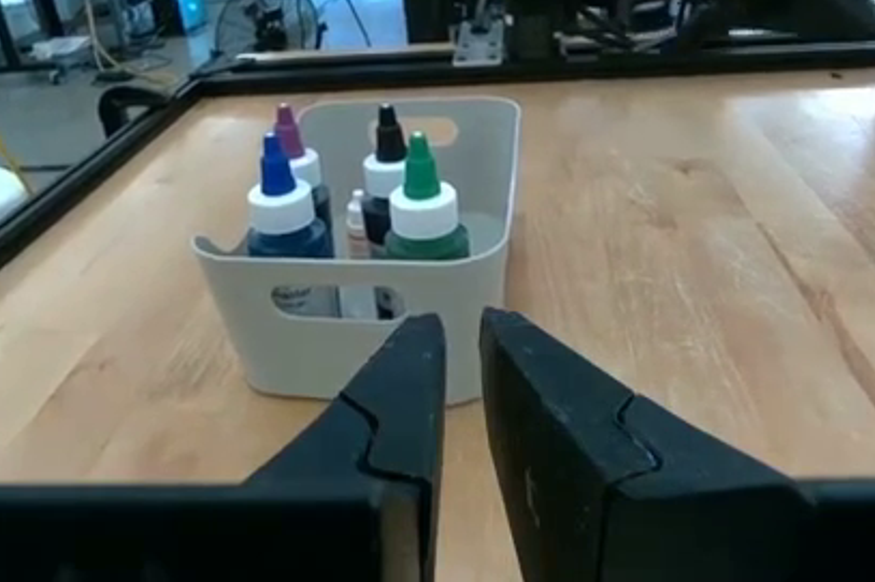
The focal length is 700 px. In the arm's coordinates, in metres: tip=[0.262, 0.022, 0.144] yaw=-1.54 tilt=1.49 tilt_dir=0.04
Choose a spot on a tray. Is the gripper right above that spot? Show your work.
Tray: pixel (310, 297)
Where the gripper would land: below the image
Error right in the image: about -0.052 m
Error up in the image: about 0.163 m
Image right, in the arm's axes = (cos(yaw), sin(yaw)) = (cos(-1.54), sin(-1.54)) = (0.031, -1.000)
Image up, in the arm's axes = (-sin(yaw), cos(yaw)) = (1.000, 0.031)
Move = error right * image right + error up * image up = -0.052 * (0.031, -1.000) + 0.163 * (1.000, 0.031) = (0.161, 0.057) m
New position = tip + move = (0.262, 0.022) + (0.161, 0.057) = (0.423, 0.079) m
Length of the move = sqrt(0.161^2 + 0.057^2) = 0.171 m
Lined up (within 0.02 m)? 0.171 >= 0.02, so no
